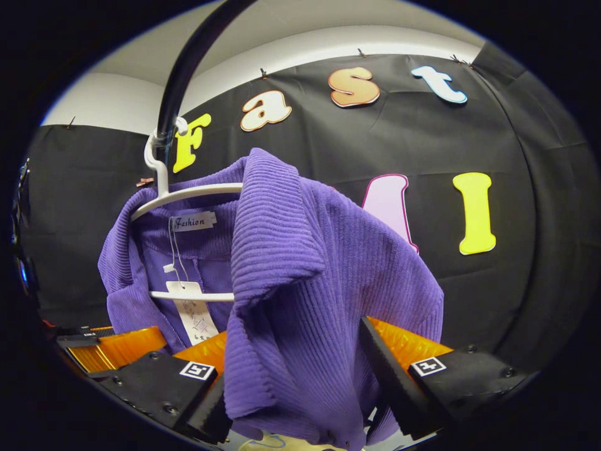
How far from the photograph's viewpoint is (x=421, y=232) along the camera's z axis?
48.0 cm

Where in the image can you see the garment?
(295,263)

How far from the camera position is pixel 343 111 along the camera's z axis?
589mm

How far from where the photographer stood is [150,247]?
6.20 inches

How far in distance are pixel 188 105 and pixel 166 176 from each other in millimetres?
1314

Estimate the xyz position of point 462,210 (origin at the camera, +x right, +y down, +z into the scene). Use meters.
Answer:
(0.464, -0.054, 0.435)

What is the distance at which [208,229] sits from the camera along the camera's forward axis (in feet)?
0.49

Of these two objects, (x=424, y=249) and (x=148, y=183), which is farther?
(x=148, y=183)

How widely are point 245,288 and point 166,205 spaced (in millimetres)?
131

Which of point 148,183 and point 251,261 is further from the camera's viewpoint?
point 148,183

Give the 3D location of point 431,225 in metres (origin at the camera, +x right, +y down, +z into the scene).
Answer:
(0.362, -0.003, 0.470)

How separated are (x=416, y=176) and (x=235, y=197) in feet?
1.76

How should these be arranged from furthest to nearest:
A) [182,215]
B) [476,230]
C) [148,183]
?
[148,183] → [476,230] → [182,215]

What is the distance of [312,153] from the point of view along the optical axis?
616mm

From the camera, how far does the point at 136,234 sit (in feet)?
0.50

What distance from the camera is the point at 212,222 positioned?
14.8 cm

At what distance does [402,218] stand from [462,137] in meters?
0.41

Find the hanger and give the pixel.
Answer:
[182, 194]

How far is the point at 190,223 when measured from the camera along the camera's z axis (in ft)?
0.49
